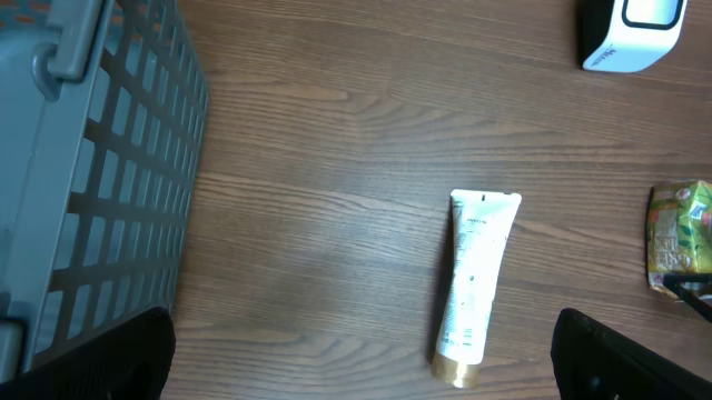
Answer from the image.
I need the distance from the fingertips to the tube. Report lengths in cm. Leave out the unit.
33.6

